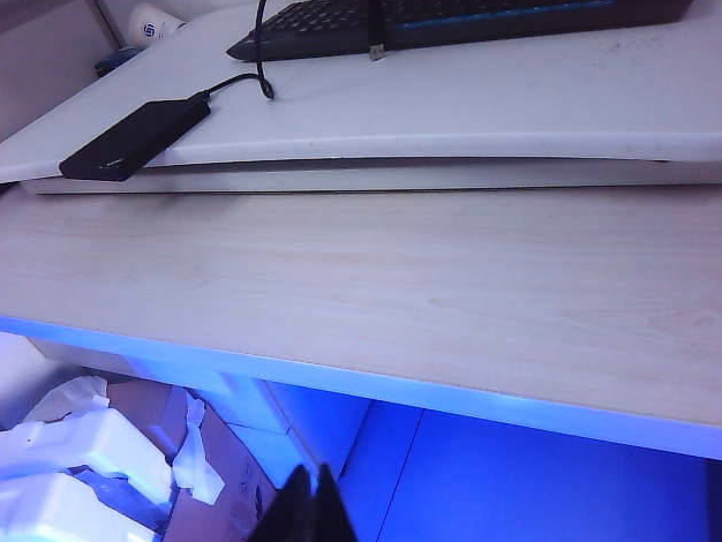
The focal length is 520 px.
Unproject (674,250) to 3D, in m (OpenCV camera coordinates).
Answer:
(0.171, -0.011, 0.287)

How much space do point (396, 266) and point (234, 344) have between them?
11.4 cm

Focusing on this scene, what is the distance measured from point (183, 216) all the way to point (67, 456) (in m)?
0.35

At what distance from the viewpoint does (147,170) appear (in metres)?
0.48

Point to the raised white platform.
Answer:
[473, 108]

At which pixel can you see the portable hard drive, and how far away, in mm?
(137, 137), 452 mm

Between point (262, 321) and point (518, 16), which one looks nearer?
point (262, 321)

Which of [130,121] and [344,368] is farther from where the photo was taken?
[130,121]

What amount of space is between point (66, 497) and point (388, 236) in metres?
0.48

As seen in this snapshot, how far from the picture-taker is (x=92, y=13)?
3.053 feet

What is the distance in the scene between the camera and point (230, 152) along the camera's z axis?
0.42m

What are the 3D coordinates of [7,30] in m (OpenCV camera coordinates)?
(-0.541, -0.368, 0.802)

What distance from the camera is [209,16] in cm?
83.6

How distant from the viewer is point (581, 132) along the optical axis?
29.4 centimetres

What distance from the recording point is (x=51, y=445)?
25.02 inches

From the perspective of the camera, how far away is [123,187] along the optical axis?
0.51 m

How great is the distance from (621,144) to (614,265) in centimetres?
6.6

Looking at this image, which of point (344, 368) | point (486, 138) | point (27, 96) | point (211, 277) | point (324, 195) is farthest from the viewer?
point (27, 96)

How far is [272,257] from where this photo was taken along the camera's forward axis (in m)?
0.39
